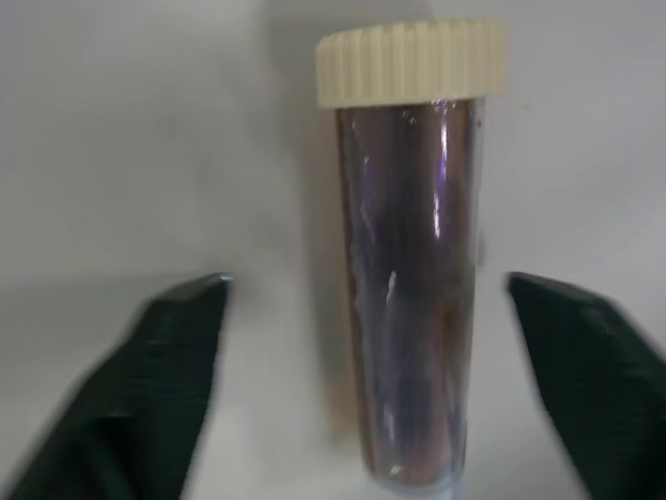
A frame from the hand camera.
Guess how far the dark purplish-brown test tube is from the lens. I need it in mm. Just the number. 85
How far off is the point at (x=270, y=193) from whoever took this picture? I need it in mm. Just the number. 100
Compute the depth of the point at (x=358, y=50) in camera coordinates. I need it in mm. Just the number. 74
